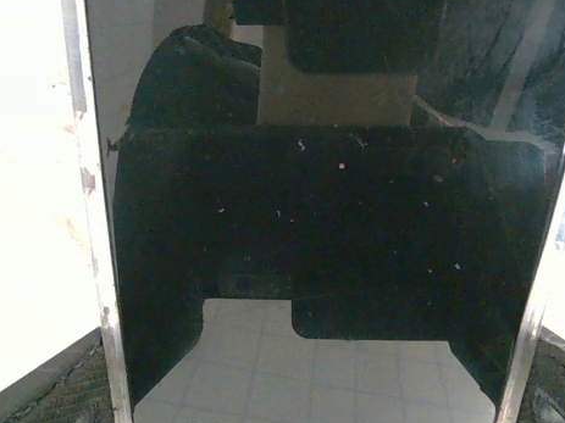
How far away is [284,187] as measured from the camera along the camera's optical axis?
8.2 centimetres

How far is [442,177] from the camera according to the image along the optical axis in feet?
0.26

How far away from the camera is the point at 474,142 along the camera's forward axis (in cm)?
7.6

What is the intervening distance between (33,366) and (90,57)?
0.217 ft

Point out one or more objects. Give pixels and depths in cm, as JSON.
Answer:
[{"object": "cased phone", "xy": [334, 196], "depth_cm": 8.2}]

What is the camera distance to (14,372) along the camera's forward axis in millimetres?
104

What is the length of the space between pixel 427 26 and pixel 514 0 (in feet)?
0.04

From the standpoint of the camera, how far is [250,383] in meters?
0.10

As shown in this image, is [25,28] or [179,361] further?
[179,361]

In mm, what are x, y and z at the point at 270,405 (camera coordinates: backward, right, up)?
(-102, -2, -40)

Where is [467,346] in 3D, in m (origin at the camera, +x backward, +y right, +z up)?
(-0.091, 0.036, -0.026)

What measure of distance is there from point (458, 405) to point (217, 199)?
0.211ft

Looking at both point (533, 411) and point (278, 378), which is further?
point (278, 378)

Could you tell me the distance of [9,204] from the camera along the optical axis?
0.09m

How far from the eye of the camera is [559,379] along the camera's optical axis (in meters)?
0.07

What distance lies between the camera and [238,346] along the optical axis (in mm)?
96
